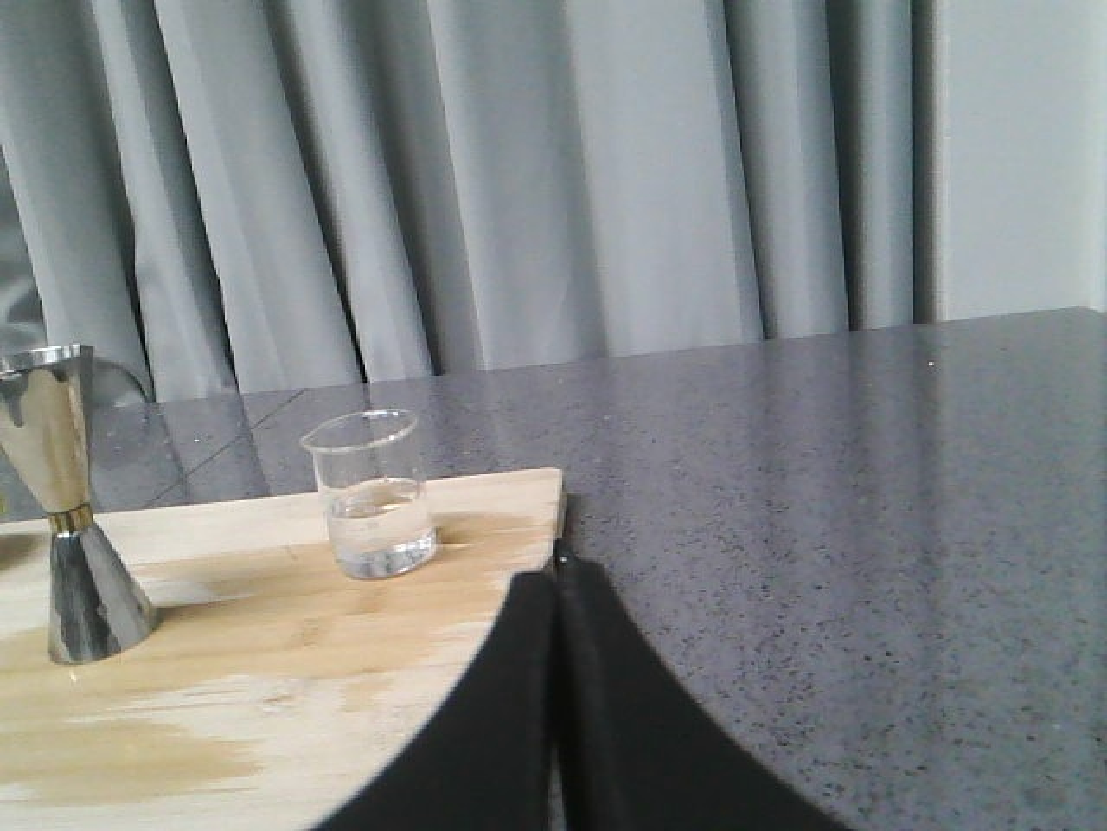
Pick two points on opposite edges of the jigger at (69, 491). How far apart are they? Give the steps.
Physical span ≈ 11.8 cm
Opposite edges: (36, 350), (108, 655)
Span in the image = √((108 − 36)² + (655 − 350)²) = 313 px
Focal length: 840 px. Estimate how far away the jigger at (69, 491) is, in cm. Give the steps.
Depth = focal length × physical span / span in the image = 840 × 11.8 / 313 = 31.7 cm
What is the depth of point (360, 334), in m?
0.786
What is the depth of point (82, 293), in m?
0.781
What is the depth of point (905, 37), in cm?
66.7
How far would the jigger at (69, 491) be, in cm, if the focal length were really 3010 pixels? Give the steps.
Depth = focal length × physical span / span in the image = 3010 × 11.8 / 313 = 113.5 cm
